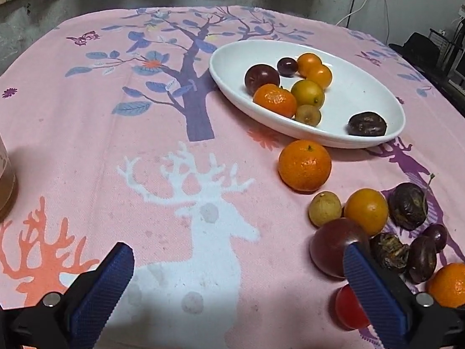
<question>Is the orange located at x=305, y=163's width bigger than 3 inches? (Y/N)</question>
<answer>N</answer>
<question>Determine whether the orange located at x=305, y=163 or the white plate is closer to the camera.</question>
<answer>the orange</answer>
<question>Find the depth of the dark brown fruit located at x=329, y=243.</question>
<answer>~5.8 inches</answer>
